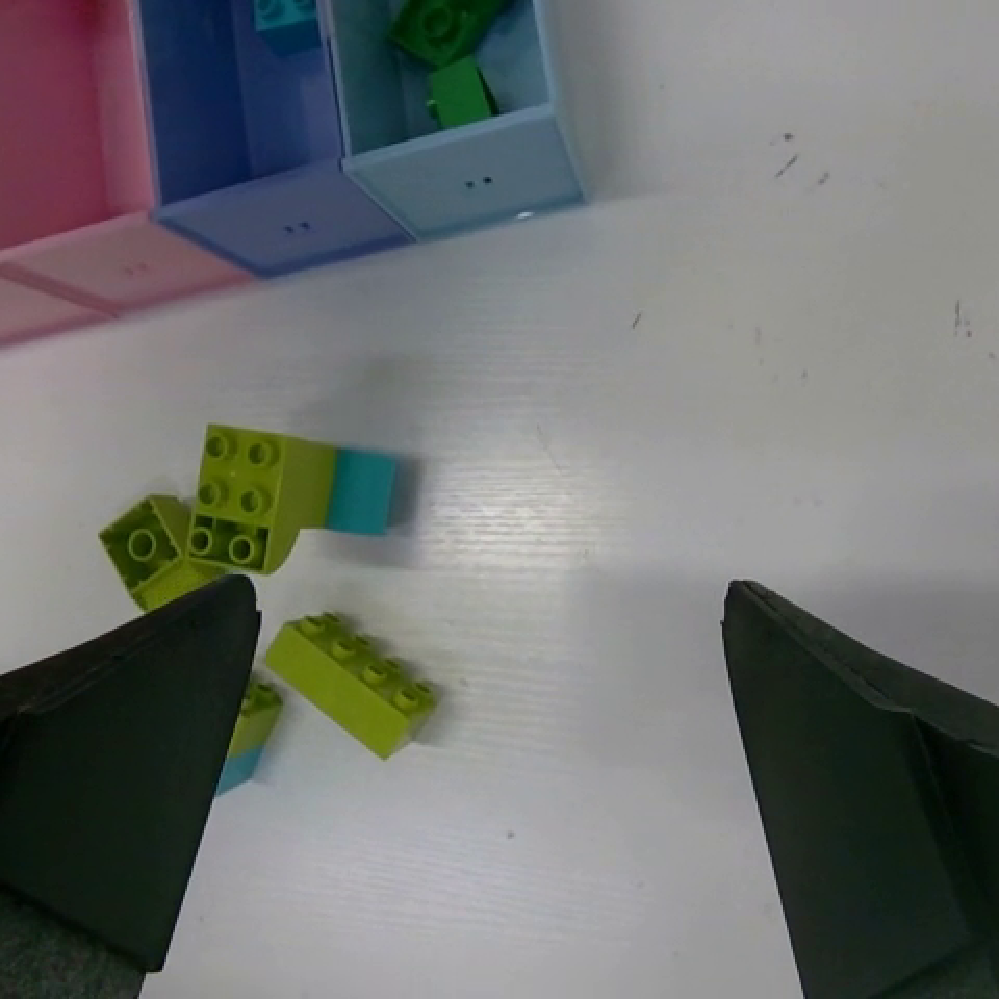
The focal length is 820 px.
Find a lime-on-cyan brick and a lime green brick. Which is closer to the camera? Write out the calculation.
Lime-on-cyan brick: at (265, 483), depth ≈ 27.2 cm
Lime green brick: at (336, 667), depth ≈ 31.2 cm
Compare the depths: 27.2 < 31.2
Answer: lime-on-cyan brick
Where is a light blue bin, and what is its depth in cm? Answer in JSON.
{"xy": [506, 167], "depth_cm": 29.0}
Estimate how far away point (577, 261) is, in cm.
32.9
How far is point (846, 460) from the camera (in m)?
0.302
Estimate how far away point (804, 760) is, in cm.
10.7
